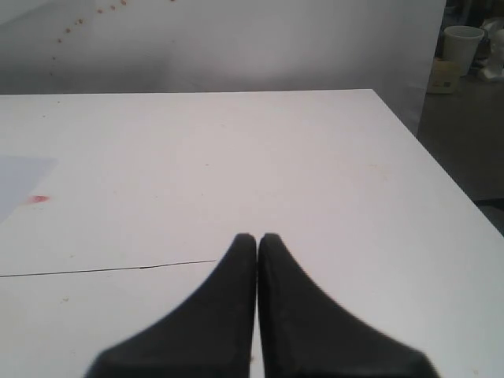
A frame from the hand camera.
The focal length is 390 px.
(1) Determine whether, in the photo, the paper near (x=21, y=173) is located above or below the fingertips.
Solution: above
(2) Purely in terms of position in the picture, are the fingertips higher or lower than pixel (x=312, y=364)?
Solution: higher
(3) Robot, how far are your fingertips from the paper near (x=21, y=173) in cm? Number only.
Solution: 43.5
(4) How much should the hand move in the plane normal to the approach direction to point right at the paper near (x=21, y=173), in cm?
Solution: 26.7 to the left, 8.8 down
